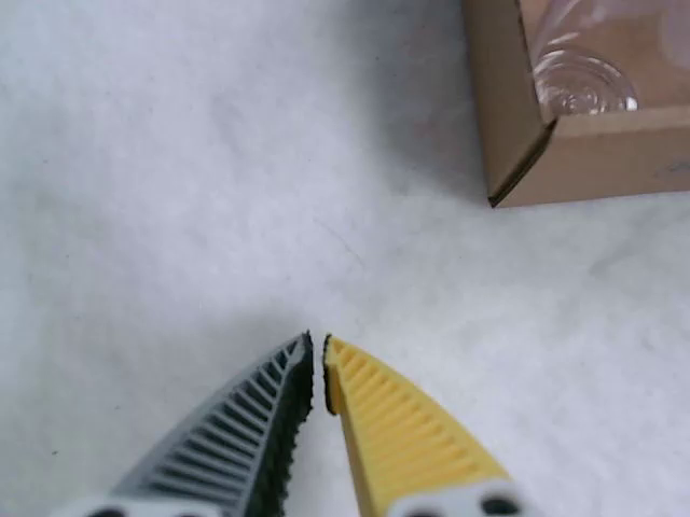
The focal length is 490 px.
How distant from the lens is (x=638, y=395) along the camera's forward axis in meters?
0.15

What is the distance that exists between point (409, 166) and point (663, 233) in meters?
0.08

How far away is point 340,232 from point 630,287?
0.09 metres

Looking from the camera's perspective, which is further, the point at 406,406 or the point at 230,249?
the point at 230,249

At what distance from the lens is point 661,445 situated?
144mm

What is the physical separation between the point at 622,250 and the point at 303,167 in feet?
0.35

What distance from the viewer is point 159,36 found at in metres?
0.18

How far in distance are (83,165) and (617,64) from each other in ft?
0.60

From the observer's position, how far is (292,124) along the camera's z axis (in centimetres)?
17.0

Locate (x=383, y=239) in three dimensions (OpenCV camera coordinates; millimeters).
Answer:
(12, -7, 160)

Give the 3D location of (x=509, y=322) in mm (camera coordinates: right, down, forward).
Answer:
(51, 20, 153)

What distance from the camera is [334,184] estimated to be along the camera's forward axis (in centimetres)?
16.5

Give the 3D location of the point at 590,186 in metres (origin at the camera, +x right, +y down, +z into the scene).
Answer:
(0.071, -0.021, 0.142)

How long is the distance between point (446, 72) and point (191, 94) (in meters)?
0.09

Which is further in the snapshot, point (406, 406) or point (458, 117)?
point (458, 117)

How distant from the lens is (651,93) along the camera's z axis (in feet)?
0.52

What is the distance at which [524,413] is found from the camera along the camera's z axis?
0.15 m

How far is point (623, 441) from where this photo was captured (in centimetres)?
14.5

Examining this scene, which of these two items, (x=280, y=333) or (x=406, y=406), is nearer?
(x=406, y=406)

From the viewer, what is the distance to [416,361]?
152 mm

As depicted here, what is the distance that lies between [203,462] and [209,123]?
0.12 metres
